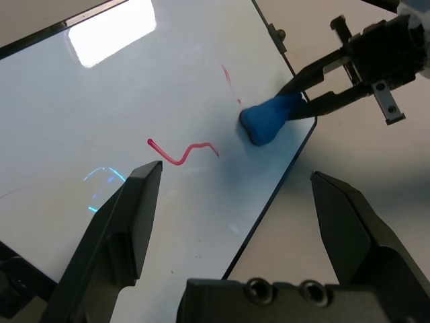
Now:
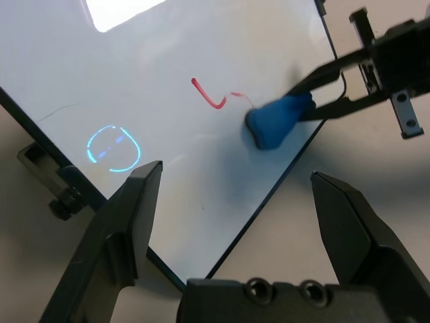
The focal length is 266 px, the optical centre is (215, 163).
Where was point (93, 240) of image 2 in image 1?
on the gripper
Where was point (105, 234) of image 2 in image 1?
on the gripper
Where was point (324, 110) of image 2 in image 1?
moved
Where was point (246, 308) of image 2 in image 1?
on the gripper
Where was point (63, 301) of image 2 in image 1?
on the gripper
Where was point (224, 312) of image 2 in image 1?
on the gripper
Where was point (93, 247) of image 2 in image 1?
on the gripper
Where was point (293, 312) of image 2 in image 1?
on the gripper
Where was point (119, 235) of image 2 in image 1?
on the gripper
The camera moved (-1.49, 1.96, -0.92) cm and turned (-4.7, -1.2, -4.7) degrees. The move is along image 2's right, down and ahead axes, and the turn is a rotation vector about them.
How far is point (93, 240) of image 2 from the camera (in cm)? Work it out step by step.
Same point in image 1: it moves with the camera, so can't triangulate
Estimated depth ~ 7.2 cm
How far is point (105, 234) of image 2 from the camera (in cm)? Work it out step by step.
Same point in image 1: it moves with the camera, so can't triangulate
Estimated depth ~ 7.4 cm
